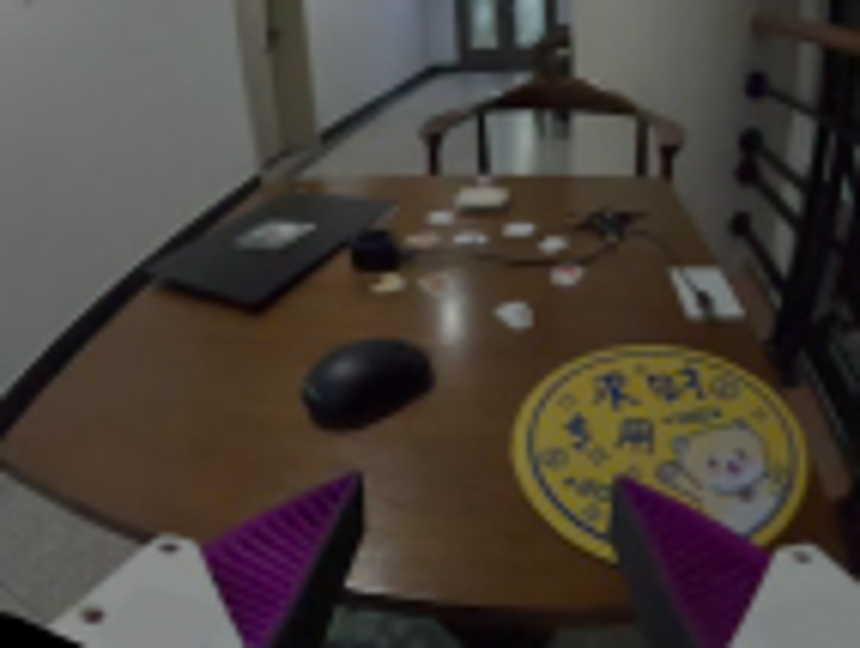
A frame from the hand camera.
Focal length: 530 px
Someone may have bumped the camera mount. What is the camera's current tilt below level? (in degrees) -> ~34°.
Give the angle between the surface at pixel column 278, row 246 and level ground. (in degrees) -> ~1°.
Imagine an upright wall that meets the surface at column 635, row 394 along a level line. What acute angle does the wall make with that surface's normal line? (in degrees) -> ~1°.
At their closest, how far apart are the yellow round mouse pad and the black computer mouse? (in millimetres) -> ~77 mm.
